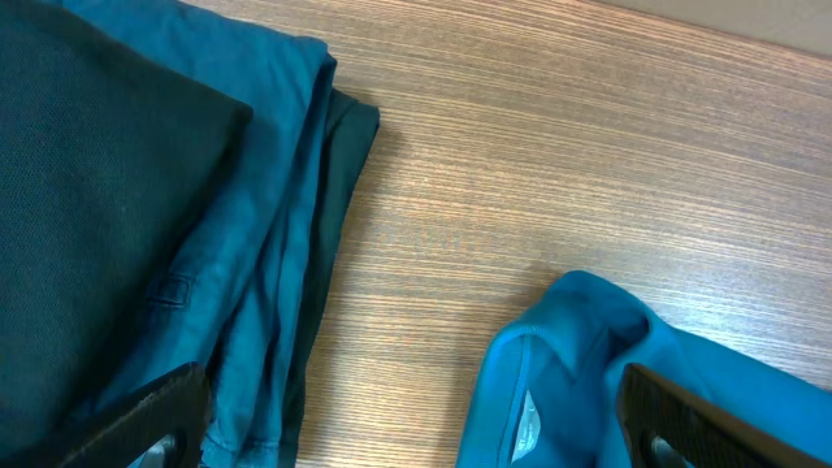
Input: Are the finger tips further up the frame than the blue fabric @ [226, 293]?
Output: No.
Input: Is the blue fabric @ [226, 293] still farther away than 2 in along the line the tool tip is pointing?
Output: yes
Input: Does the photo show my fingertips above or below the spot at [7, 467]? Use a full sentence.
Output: The fingertips appear above the spot at [7, 467] in the photo.
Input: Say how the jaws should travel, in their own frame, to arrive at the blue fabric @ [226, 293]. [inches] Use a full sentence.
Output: The hand-frame displacement from the fingertips to the blue fabric @ [226, 293] is 3.3 in to the left, 1.4 in down and 3.5 in forward.
